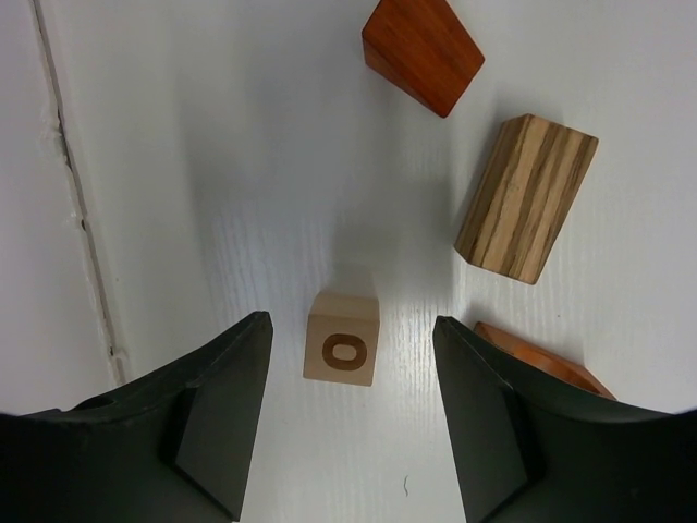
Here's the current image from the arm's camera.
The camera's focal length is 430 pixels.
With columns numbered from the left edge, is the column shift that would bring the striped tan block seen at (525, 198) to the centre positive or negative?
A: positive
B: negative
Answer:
B
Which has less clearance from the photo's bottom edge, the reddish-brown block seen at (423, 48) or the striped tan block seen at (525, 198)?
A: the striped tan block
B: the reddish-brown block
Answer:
A
